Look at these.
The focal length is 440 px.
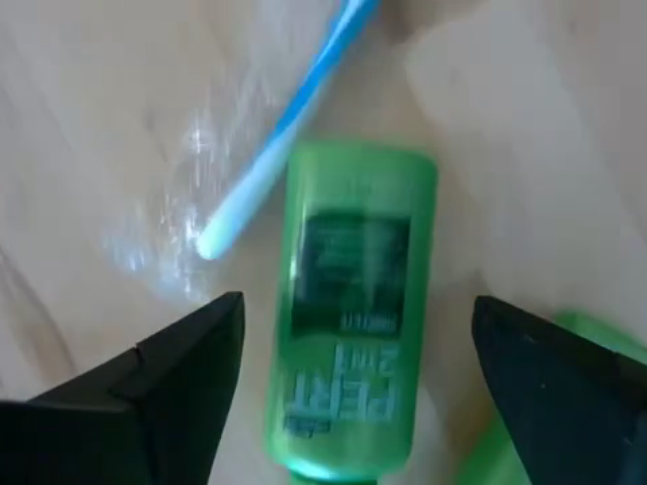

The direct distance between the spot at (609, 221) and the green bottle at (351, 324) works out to 87 millimeters.
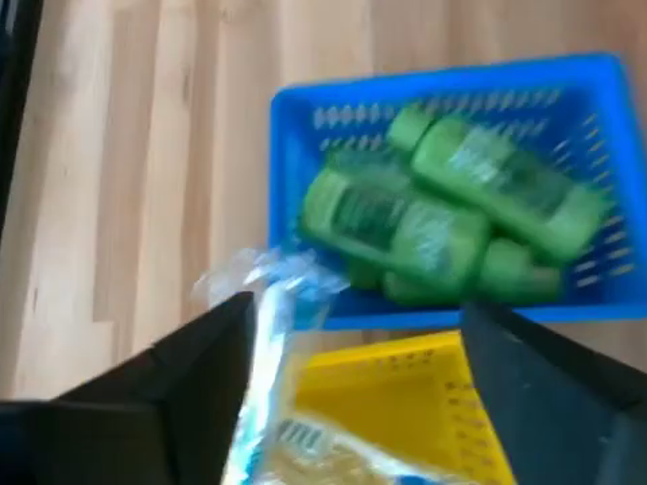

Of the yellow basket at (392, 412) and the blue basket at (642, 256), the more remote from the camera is the yellow basket.
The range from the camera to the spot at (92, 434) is 42 millimeters.
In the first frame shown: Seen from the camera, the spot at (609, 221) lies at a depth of 127 millimeters.
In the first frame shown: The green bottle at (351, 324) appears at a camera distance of 94 millimeters.
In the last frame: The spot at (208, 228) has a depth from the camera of 243 millimeters.
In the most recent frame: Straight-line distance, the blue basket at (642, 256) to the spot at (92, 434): 185 millimeters.
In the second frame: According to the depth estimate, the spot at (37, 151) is 275 millimeters from the camera.
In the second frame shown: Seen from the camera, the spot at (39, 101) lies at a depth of 286 millimeters.
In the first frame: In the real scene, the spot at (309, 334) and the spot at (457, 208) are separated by 58 millimeters, point to point.
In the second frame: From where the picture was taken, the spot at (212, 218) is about 244 millimeters away.
